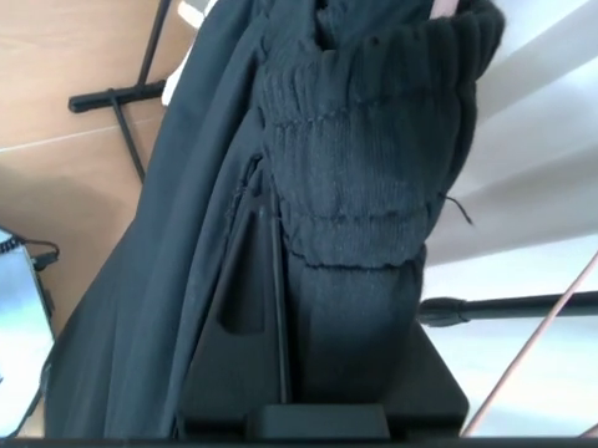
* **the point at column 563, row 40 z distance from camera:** 21.5 in
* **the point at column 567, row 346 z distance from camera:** 26.5 in
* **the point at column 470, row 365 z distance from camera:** 32.5 in
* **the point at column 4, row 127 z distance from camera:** 40.3 in
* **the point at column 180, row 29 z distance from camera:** 53.5 in
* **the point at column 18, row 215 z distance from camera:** 39.1 in
